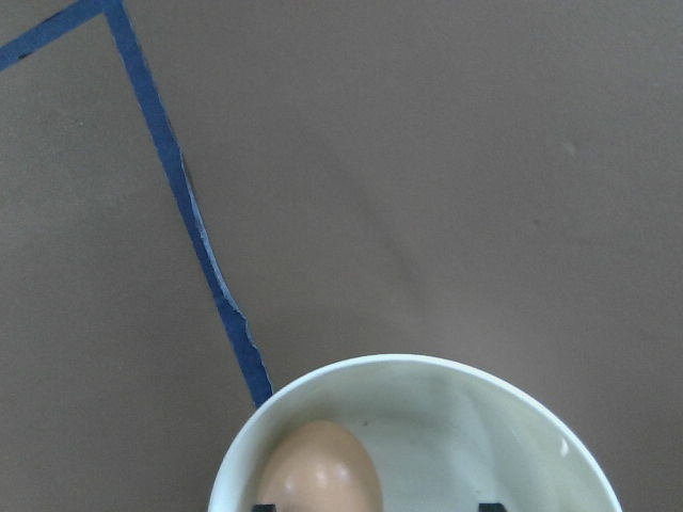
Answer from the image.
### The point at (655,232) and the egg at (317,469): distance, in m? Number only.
0.141

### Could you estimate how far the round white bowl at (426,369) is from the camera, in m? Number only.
0.168

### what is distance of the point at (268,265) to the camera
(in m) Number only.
0.201

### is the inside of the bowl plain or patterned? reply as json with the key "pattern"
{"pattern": "plain"}

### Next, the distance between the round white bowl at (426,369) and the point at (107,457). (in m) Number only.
0.149

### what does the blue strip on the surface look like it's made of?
it looks like a strip of adhesive tape.

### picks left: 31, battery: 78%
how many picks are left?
31 picks

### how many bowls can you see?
there is one bowl.

